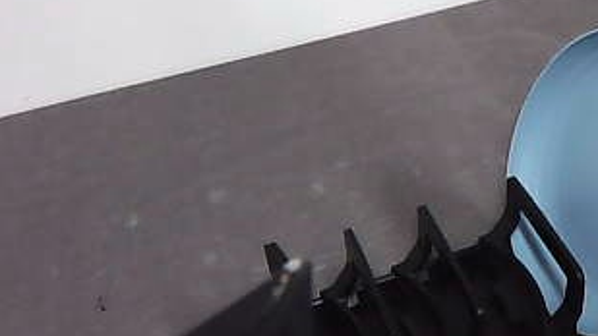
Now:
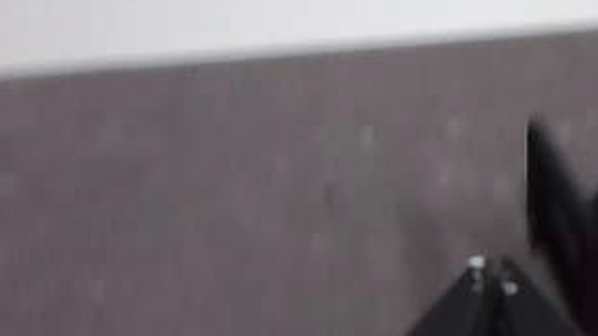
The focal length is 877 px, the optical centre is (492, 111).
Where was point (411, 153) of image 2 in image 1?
[175, 232]
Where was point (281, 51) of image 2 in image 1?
[38, 107]
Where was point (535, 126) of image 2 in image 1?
[268, 246]
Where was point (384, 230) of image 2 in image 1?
[154, 333]
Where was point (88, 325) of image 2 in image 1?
out of view
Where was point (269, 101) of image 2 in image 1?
[32, 181]
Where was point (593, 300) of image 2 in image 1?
out of view
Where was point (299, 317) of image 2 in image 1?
out of view
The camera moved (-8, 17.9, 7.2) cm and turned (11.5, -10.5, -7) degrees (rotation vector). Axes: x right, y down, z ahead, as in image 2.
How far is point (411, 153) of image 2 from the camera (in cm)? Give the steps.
Same point in image 1: (175, 232)
Lens distortion: small
With the camera's turn undone = (175, 232) rotated by (-11.5, 10.5, 7) degrees = (315, 378)
Parallax in y = 378 - 153 = 225 px
Pixels from centre = 378 - 111 = 267 px
Depth = (focal length * move down - pixels from centre * move ahead) / parallax = (877 * 17.9 - 267 * 7.2) / 225 = (15698.3 - 1922.4) / 225 = 13775.9 / 225 = 61.2 cm
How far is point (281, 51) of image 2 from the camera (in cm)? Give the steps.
Same point in image 1: (38, 107)
Lens distortion: small
With the camera's turn undone = (38, 107) rotated by (-11.5, 10.5, 7) degrees = (215, 236)
Parallax in y = 236 - 51 = 185 px
Pixels from centre = 236 - 111 = 125 px
Depth = (focal length * move down - pixels from centre * move ahead) / parallax = (877 * 17.9 - 125 * 7.2) / 185 = (15698.3 - 900) / 185 = 14798.3 / 185 = 80.0 cm
